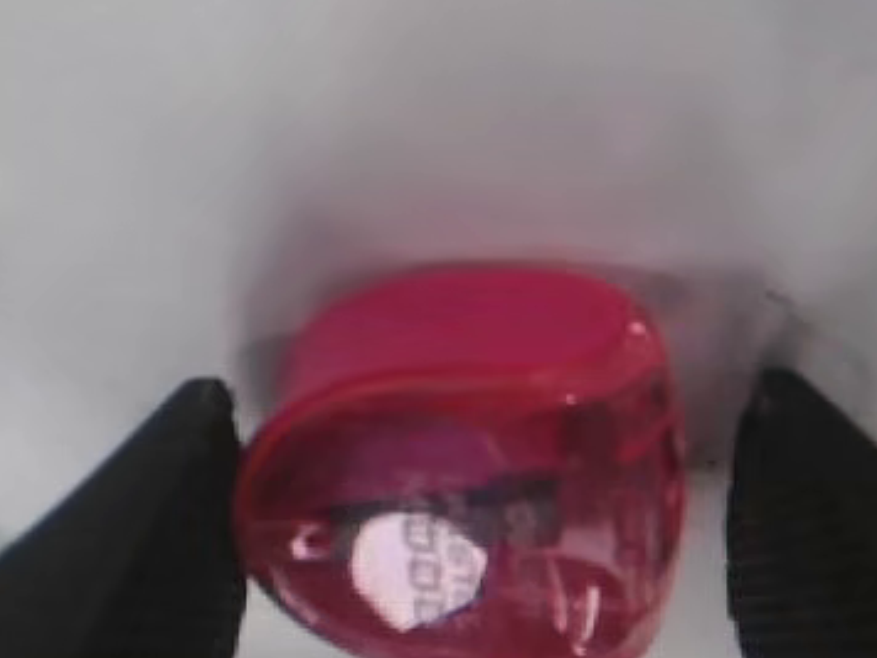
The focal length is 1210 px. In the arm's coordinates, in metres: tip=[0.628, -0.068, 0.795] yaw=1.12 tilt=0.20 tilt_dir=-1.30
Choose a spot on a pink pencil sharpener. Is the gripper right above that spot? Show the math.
Pink pencil sharpener: at (466, 476)
Spot straight below the gripper: (481, 413)
Error right in the image ~ 0.001 m
Error up in the image ~ 0.005 m, ignoring height (the point only appears below the landing spot because of the viewpoint)
Image right, in the arm's axes = (cos(yaw), sin(yaw)) = (cos(1.12), sin(1.12)) = (0.436, 0.900)
Image up, in the arm's axes = (-sin(yaw), cos(yaw)) = (-0.900, 0.436)
Move = error right * image right + error up * image up = 0.001 * (0.436, 0.900) + 0.005 * (-0.900, 0.436) = (-0.004, 0.003) m
New position = tip + move = (0.628, -0.068) + (-0.004, 0.003) = (0.624, -0.065) m
Length of the move = sqrt((-0.004)**2 + 0.003**2) = 0.005 m
Lined up (within 0.02 m)? 0.005 < 0.02, so yes
